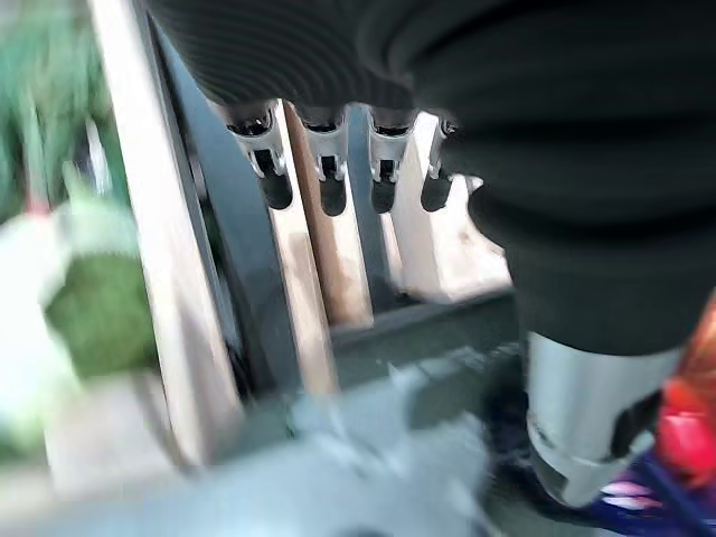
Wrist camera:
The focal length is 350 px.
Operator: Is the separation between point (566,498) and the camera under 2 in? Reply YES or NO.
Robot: NO.
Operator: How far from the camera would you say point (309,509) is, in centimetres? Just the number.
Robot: 55.9
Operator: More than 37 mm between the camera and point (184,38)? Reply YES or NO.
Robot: YES.
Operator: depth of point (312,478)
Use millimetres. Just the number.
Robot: 581
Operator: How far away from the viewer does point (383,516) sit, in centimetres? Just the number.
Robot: 57.3
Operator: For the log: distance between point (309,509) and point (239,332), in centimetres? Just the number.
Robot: 47.6
